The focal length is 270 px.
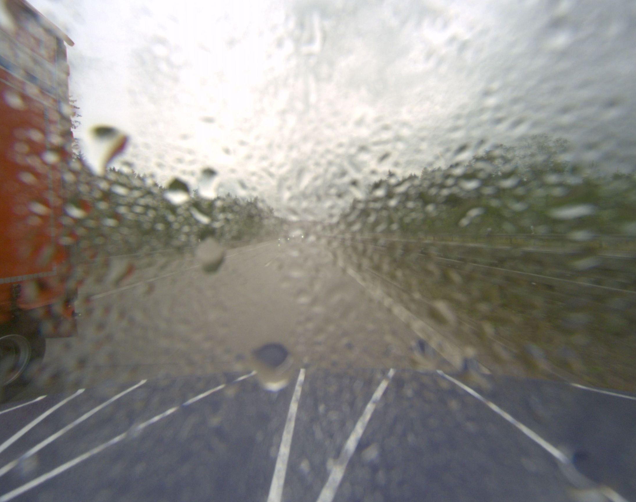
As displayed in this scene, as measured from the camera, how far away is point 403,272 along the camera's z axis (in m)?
9.83

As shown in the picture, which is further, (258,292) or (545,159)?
(545,159)

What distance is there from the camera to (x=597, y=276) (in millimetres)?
3428

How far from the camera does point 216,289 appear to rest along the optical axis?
8.07 meters

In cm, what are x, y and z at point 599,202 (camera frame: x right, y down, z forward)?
(3642, -636, 3634)

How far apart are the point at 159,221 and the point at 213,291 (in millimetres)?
17107

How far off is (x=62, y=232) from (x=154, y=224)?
21.0 meters

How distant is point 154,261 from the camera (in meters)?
17.3

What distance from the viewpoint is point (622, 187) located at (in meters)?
35.9

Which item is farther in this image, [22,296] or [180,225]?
[180,225]

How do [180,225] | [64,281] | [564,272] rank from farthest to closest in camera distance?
[180,225] → [564,272] → [64,281]

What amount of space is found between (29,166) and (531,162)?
317ft

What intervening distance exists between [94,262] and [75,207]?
2.29ft

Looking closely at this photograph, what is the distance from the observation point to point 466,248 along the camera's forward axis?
9.05ft

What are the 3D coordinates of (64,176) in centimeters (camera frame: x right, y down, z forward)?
(-303, -88, 296)

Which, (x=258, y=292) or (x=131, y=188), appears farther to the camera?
(x=131, y=188)

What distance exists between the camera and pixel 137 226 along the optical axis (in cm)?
1791

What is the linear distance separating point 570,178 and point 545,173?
610 cm

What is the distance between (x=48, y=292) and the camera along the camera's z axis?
109 inches

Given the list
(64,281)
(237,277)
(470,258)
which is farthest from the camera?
(237,277)

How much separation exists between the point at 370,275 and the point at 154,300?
709 cm

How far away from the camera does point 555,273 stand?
3980 mm

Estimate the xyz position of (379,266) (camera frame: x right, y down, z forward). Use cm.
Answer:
(260, 65, 1170)
